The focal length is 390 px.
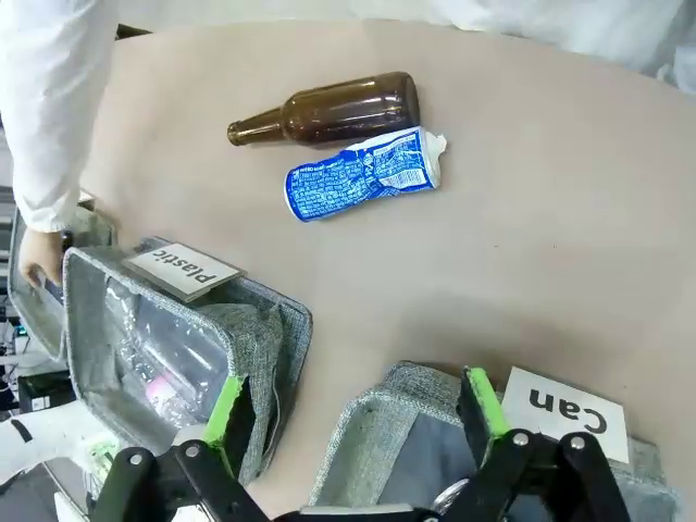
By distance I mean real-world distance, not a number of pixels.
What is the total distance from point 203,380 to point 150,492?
0.340m

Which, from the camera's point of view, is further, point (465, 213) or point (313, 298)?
point (313, 298)

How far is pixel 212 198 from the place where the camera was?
0.431 metres

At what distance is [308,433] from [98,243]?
0.411 m

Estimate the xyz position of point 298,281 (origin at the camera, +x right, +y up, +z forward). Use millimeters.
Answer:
(-49, -13, 383)

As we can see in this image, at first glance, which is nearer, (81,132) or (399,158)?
(399,158)

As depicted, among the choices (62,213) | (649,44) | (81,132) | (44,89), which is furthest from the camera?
(62,213)

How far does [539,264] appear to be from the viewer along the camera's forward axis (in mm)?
292

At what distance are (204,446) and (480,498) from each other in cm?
7.2

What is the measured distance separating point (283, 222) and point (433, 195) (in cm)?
15.3

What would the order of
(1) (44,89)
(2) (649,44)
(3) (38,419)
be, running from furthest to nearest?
(3) (38,419) → (1) (44,89) → (2) (649,44)

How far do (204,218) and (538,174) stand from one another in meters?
0.356

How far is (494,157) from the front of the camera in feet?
1.004

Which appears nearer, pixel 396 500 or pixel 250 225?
pixel 396 500

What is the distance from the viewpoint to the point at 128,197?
1.652 ft

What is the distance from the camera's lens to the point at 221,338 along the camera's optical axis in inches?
11.04

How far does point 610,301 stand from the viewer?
266 millimetres

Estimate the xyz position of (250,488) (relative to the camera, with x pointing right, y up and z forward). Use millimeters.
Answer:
(-118, -267, 412)

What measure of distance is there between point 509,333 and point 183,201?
15.51 inches

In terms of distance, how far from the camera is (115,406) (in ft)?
1.432

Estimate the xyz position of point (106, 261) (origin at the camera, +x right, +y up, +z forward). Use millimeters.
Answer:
(-250, 7, 351)

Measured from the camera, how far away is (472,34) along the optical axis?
0.309m

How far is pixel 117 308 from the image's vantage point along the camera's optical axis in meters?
0.428
